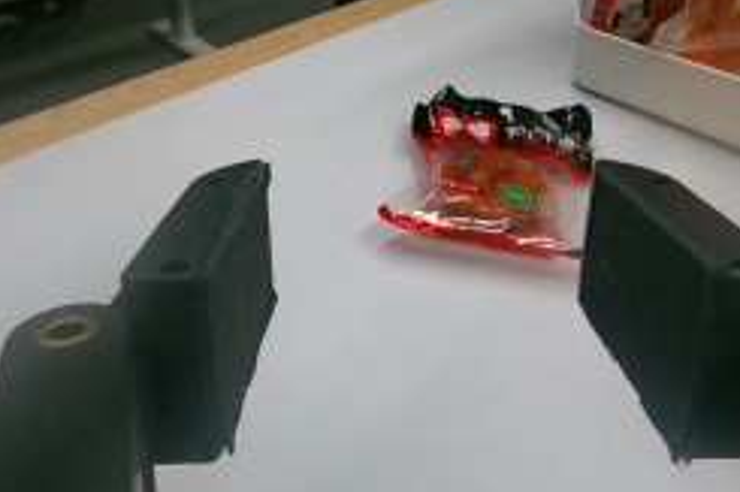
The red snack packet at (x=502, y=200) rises 22 millimeters from the work surface.
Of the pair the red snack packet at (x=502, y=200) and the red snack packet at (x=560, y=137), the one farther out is the red snack packet at (x=560, y=137).
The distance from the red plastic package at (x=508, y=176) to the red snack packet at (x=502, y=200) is 22 millimeters.
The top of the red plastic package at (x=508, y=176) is 22 millimeters above the work surface.
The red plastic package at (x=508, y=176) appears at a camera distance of 369 millimeters.
